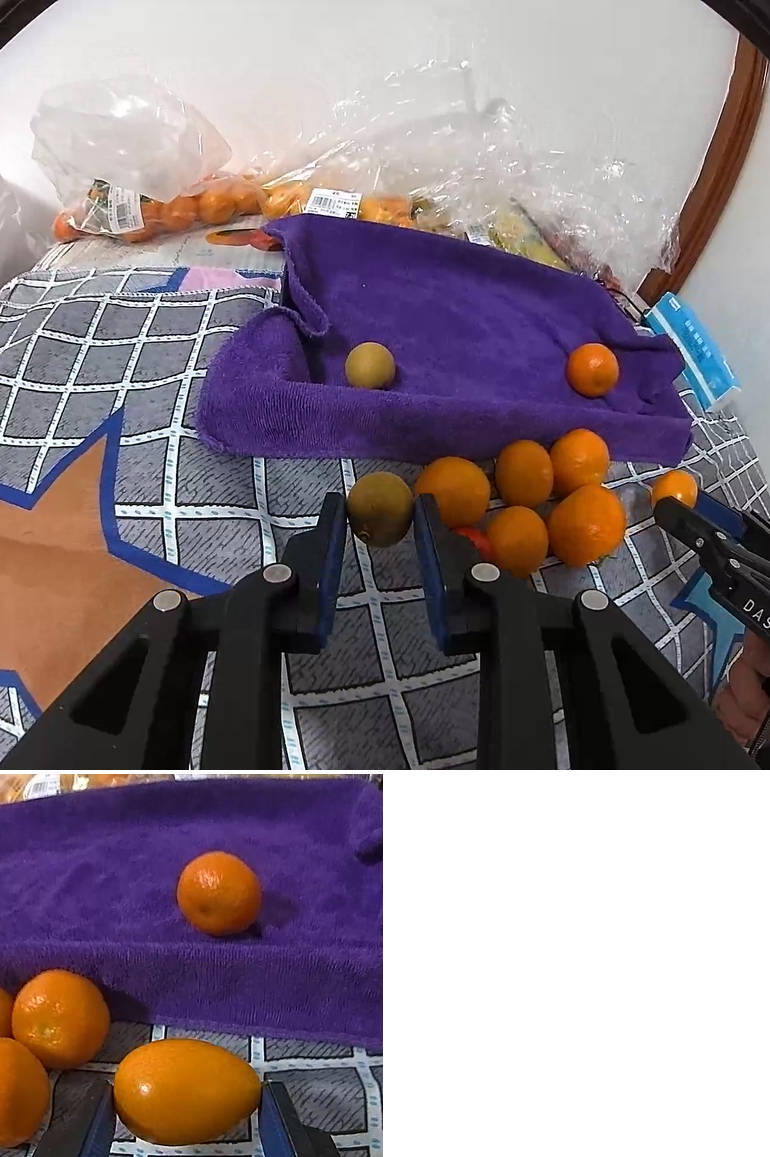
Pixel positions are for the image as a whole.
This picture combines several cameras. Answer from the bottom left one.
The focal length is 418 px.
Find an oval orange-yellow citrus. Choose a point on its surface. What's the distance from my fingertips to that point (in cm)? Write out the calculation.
Where the fingertips would meet: at (190, 1101), depth ≈ 12.9 cm
Oval orange-yellow citrus: at (188, 1091), depth ≈ 10.7 cm
Ahead = object depth - fingertip depth = 10.7 - 12.9 = -2.2 cm
Right of the fingertips ≈ -0.1 cm
Down from the fingertips ≈ -0.9 cm
Straight-line distance = √(ahead² + right² + down²) = √((-2.2)² + (-0.1)² + (-0.9)²) = 2.4 cm
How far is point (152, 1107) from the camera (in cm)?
10.6
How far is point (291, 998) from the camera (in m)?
0.16
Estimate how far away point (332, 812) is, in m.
0.28
